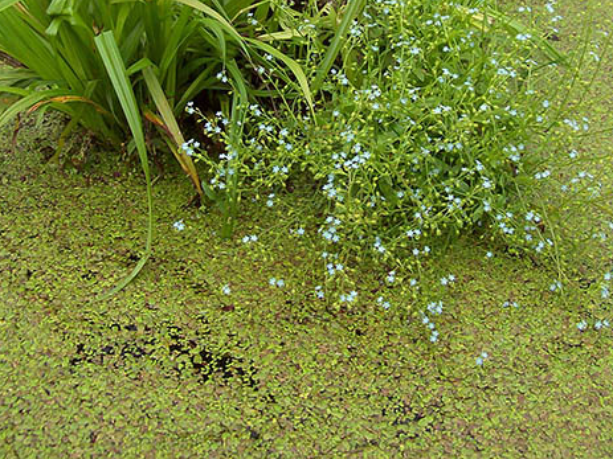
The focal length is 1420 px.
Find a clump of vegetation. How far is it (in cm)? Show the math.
Pixel: (428, 122)
Edges: (229, 205), (587, 39)
Size in the image = √((587 - 229)² + (205 - 39)²) = 395 px
Actual size ≈ 40.1 cm
Distance = focal length × actual size / size in the image = 1420 × 40.1 / 395 = 144.2 cm
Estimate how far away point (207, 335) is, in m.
1.33
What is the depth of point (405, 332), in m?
1.34
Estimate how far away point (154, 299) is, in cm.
135.8
